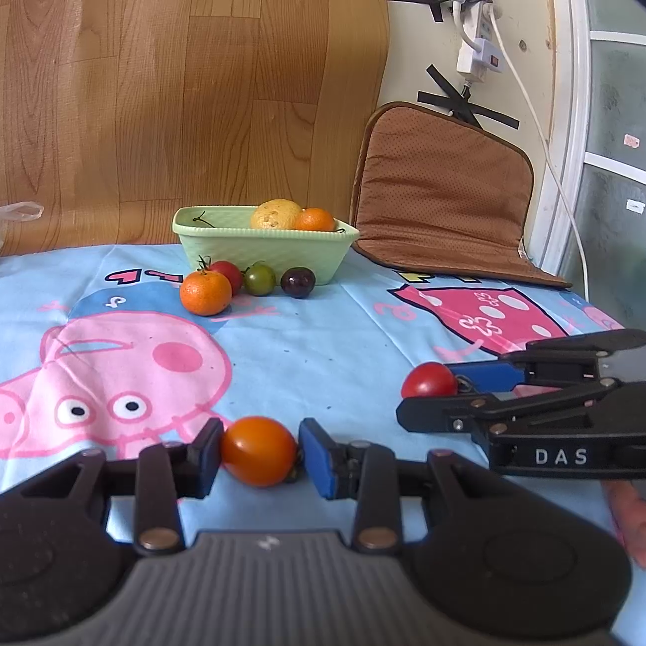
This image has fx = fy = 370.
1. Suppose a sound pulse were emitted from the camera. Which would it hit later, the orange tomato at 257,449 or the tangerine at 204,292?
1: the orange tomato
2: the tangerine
2
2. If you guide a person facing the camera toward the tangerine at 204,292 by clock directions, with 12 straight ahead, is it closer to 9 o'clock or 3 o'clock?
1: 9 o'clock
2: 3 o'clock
2
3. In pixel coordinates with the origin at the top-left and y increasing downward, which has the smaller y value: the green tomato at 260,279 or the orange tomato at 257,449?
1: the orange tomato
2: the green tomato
2
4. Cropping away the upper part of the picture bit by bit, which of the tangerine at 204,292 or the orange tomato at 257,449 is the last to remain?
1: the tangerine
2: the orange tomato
2
